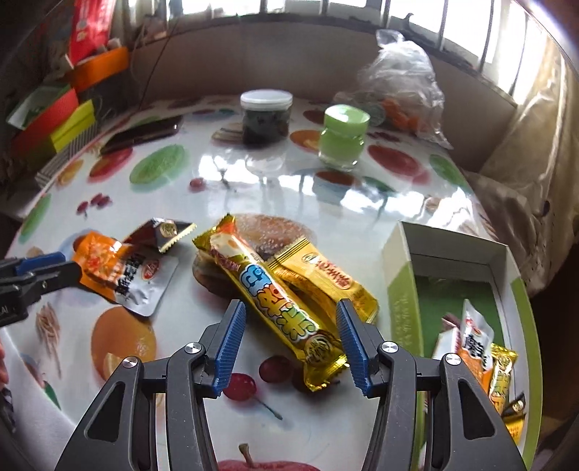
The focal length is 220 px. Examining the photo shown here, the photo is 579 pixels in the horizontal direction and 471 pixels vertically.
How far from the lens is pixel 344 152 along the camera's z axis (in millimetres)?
232

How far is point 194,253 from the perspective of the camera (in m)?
0.164

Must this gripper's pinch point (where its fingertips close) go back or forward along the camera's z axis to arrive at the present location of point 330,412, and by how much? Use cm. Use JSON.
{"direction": "back", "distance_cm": 2.5}

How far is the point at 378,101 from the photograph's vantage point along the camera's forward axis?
32.5 centimetres

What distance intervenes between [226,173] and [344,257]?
0.154 metres

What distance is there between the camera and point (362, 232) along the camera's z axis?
189mm

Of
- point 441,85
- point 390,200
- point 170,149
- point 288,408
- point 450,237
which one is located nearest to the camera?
point 288,408

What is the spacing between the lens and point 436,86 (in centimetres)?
23.8

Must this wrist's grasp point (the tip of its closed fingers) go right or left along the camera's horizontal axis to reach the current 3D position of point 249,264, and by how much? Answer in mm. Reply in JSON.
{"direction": "left", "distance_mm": 25}

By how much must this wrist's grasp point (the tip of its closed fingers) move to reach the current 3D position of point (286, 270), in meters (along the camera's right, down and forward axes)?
(-0.002, -0.020, 0.020)

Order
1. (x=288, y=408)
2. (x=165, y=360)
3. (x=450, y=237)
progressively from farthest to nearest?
(x=450, y=237) > (x=288, y=408) > (x=165, y=360)

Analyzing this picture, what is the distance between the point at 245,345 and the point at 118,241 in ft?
0.496

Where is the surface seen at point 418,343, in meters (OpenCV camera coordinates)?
(0.070, 0.052, 0.097)

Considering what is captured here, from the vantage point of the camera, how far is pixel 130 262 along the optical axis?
0.146 m

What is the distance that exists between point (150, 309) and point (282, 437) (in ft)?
0.392

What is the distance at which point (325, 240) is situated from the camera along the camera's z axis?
18.1cm

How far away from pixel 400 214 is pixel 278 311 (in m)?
0.165

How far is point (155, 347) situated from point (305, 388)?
0.331ft

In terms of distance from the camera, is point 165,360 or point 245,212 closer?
point 165,360

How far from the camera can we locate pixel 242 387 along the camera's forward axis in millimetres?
111

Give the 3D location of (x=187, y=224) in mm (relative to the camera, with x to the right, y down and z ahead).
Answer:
(-81, -18, 166)

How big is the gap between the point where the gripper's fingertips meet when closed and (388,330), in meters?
0.072

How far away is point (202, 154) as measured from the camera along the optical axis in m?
0.252

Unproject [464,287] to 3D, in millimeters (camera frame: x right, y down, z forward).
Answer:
(161, 37, 155)

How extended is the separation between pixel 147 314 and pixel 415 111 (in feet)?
1.502

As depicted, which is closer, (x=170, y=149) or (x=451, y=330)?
(x=451, y=330)

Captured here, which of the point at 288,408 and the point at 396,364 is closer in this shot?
the point at 396,364
